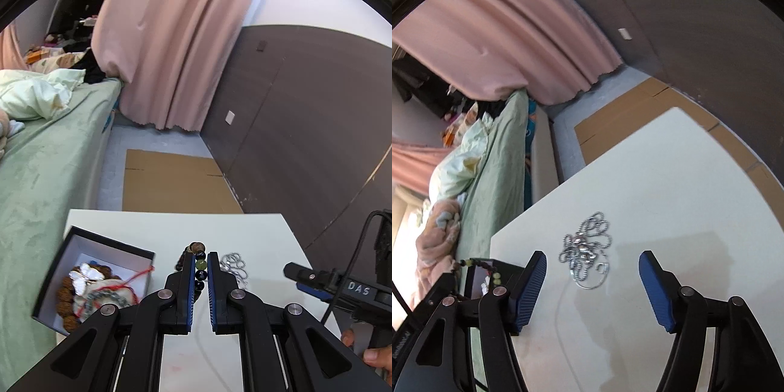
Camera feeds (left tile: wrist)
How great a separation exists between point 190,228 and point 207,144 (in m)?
1.364

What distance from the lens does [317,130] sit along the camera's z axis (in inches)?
24.53

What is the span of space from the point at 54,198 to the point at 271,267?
15.88 inches

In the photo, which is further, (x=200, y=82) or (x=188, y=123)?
(x=188, y=123)

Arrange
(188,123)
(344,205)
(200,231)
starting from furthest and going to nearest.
(188,123) > (344,205) > (200,231)

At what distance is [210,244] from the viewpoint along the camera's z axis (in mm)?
292

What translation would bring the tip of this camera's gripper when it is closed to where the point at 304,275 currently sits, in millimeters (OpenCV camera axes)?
(108, 35, 24)

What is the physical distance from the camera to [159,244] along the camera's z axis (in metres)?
0.264

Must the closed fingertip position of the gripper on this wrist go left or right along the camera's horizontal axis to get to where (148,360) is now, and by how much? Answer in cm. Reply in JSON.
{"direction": "left", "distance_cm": 1.7}

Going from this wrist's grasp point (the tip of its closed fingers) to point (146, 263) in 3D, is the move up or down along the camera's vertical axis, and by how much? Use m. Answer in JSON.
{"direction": "down", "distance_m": 0.031}

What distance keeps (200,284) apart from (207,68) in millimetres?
1543

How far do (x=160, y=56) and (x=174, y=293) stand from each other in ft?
4.948

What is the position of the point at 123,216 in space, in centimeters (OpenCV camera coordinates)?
(-11.7, 3.1, 27.8)

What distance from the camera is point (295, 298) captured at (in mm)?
249

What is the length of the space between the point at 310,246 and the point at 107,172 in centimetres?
110.9

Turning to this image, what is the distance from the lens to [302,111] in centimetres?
68.8

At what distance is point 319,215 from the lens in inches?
24.21

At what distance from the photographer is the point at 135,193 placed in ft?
3.096

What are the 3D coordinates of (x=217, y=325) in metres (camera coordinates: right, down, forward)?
(0.008, 0.049, 0.058)

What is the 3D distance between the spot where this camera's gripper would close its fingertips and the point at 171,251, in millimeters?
143

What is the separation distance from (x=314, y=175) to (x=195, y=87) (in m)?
1.158

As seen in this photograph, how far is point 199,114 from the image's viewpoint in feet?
5.046

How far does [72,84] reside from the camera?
2.235ft

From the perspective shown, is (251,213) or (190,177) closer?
(251,213)

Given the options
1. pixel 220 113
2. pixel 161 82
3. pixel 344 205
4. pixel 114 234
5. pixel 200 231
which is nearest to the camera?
pixel 114 234

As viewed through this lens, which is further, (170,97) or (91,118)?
(170,97)

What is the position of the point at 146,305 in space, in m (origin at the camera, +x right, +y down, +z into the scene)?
(-0.020, 0.043, 0.063)
